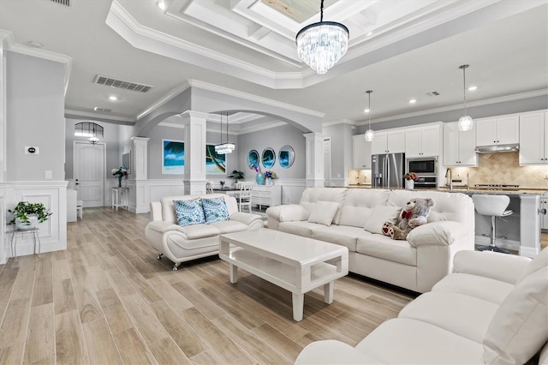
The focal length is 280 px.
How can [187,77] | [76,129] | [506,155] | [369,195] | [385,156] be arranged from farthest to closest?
[76,129] → [385,156] → [506,155] → [187,77] → [369,195]

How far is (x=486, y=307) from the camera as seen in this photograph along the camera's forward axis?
1.37 metres

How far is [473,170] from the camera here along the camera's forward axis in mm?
6297

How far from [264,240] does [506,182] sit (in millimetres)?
5943

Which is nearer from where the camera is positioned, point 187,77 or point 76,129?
point 187,77

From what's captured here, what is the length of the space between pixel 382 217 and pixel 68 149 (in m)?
9.87

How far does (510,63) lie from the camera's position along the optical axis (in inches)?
161

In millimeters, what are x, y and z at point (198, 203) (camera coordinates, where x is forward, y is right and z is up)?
(3922, -1073, -297)

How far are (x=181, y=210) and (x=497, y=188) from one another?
247 inches

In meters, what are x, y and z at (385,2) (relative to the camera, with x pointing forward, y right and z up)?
(3.21, 1.30, 2.08)

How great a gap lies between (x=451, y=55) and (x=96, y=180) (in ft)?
34.0

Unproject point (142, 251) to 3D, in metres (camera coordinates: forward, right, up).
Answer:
(4.05, -1.92, -1.01)

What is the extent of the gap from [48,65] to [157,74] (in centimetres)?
145

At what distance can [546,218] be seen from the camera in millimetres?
5125

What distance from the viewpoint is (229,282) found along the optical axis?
114 inches

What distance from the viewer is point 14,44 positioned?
362cm

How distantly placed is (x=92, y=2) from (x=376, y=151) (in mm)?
6698

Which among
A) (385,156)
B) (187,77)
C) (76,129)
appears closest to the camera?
(187,77)

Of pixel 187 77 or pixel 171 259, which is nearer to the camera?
pixel 171 259

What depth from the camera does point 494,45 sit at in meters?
3.51

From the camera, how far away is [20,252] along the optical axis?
3.80 m

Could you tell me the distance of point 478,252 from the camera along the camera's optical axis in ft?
6.42

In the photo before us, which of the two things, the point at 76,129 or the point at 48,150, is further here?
the point at 76,129
